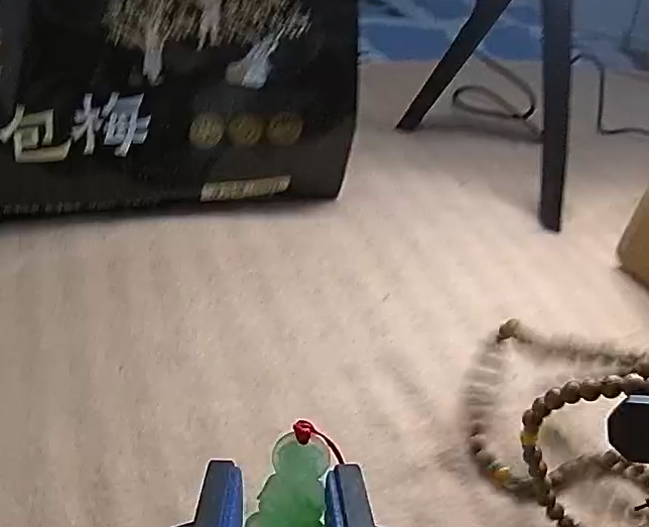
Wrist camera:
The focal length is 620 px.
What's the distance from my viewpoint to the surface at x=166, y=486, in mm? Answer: about 197 mm
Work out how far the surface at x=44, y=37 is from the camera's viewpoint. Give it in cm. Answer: about 26.1 cm
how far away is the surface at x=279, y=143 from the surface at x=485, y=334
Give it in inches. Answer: about 5.5 in
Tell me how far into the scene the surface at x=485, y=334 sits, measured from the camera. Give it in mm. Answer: about 275 mm
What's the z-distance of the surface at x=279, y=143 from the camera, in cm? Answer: about 31.4 cm
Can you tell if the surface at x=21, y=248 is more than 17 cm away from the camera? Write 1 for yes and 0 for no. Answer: 1
